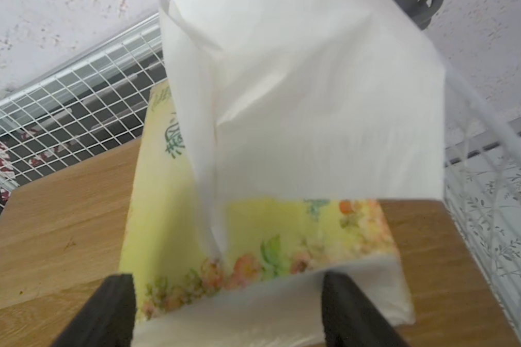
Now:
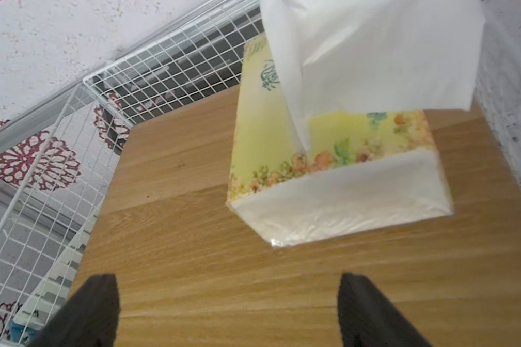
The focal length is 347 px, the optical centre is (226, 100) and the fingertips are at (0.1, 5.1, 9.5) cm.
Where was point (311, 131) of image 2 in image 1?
[228, 222]
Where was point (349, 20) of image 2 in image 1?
[274, 65]
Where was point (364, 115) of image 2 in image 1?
[300, 200]
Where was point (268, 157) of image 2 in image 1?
[169, 263]
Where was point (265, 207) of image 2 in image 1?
[166, 335]
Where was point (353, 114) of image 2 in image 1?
[285, 199]
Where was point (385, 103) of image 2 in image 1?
[327, 188]
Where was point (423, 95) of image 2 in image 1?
[379, 178]
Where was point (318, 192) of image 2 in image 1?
[240, 313]
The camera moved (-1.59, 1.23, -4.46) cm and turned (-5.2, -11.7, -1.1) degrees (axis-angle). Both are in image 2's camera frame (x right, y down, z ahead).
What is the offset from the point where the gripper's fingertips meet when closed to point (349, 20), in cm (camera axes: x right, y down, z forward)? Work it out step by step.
In image 1: (274, 65)
Lens distortion: small, but non-square pixels can throw off triangulation
Depth by eye ≈ 15.0 cm
Right of the camera ≈ 5.3 cm
Down from the camera ≈ -3.2 cm
From the fingertips = (right, down, depth) - fingertips = (5.3, -3.2, 15.0) - (0.1, 5.1, 9.5) = (5.2, -8.3, 5.5) cm
Would the fingertips close on that exact spot? no
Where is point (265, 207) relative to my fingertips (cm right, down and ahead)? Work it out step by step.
In image 1: (166, 335)
Lens distortion: small
With the camera's turn undone = (166, 335) rotated by (5.2, 11.7, 1.1) degrees = (235, 288)
Shift in y = 288 - 207 = 81 px
Pixels from centre = 288 - 100 = 188 px
Depth = (focal length * move down - pixels from centre * move ahead) / shift = (347 * 1.23 - 188 * (-4.46)) / 81 = (426.81 - (-838.48)) / 81 = 1265.29 / 81 = 15.6 cm
Right of the camera ≈ 1.8 cm
Down from the camera ≈ 4.5 cm
From the fingertips = (right, down, depth) - fingertips = (1.8, 4.5, 15.6) - (0.1, 5.1, 9.5) = (1.7, -0.6, 6.1) cm
Would the fingertips close on that exact spot? no
